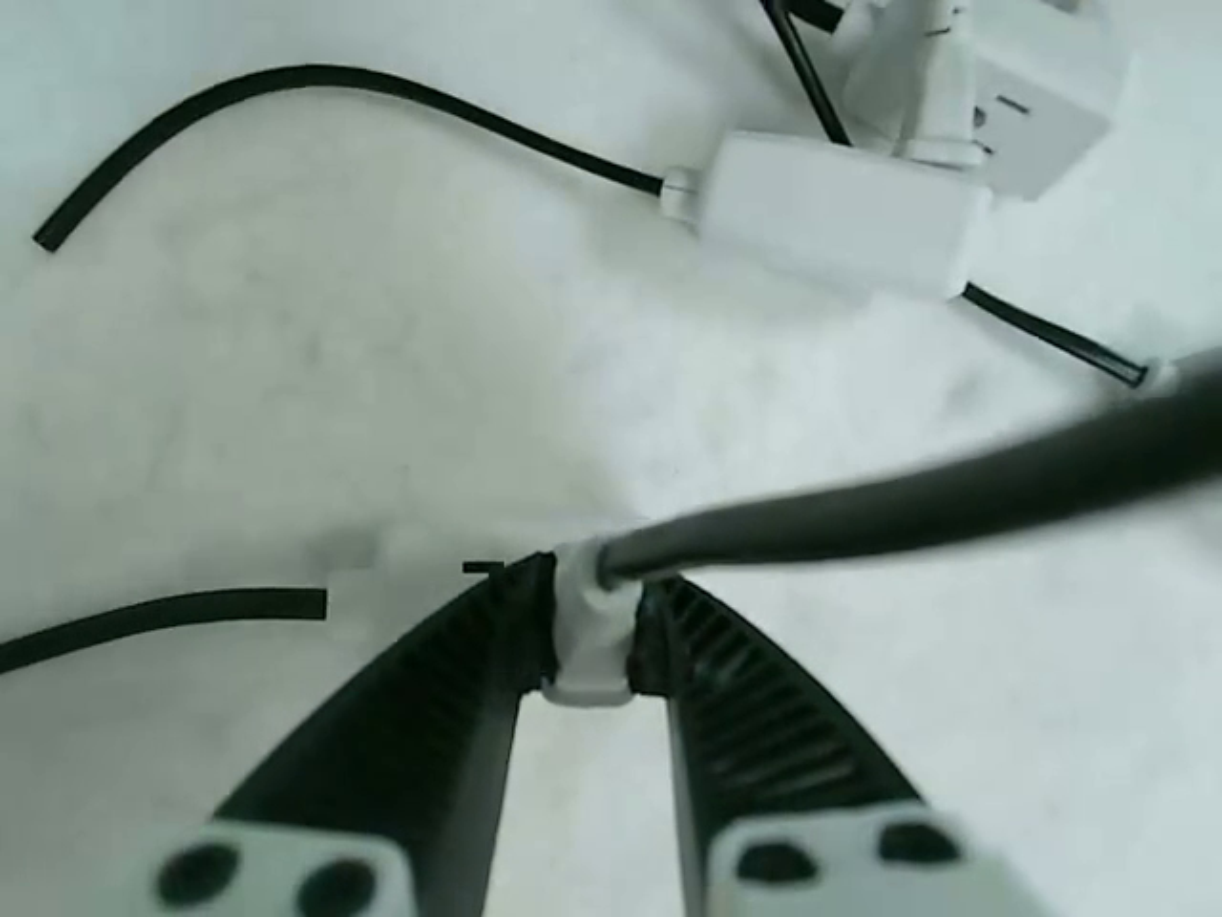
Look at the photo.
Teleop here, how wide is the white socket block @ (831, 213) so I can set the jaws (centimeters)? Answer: 2.3 centimeters.
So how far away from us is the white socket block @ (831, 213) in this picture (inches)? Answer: 5.9 inches.
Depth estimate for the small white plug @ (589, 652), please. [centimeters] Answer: 12.4 centimeters.
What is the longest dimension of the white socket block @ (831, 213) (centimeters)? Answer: 4.7 centimeters.
